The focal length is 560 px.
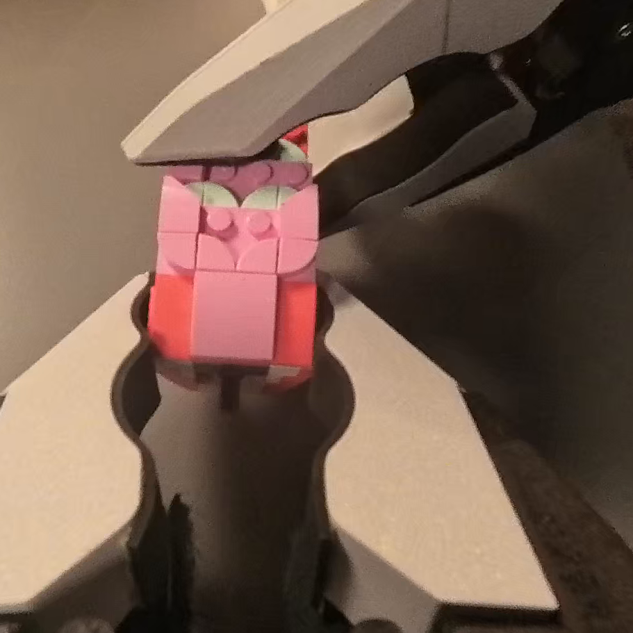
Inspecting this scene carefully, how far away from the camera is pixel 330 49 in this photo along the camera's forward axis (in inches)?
4.27

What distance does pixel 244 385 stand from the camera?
0.13 m

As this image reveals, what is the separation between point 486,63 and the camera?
159 millimetres

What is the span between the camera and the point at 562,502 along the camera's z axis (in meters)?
0.08

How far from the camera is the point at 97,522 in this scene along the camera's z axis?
67 mm

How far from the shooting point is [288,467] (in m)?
0.16

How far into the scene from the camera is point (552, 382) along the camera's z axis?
7.81 inches

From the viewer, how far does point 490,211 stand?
0.754 ft

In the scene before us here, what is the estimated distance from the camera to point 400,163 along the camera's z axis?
0.17 m
